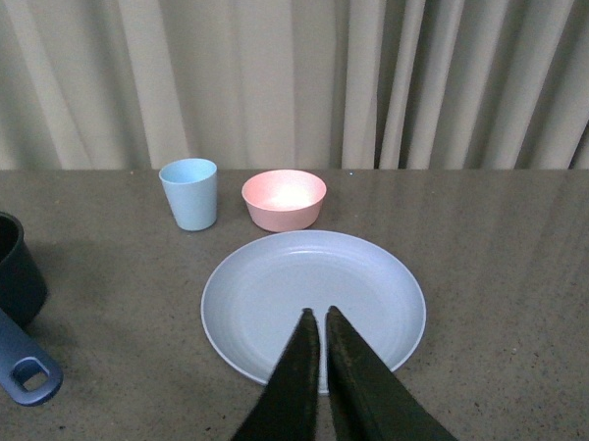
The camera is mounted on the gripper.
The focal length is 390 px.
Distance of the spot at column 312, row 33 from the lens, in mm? 599 mm
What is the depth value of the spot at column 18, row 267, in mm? 382 mm
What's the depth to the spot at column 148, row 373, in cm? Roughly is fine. 35 cm
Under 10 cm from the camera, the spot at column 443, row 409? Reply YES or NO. NO
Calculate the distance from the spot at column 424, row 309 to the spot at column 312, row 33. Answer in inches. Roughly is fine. 17 in
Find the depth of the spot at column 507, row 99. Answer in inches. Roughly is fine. 26 in
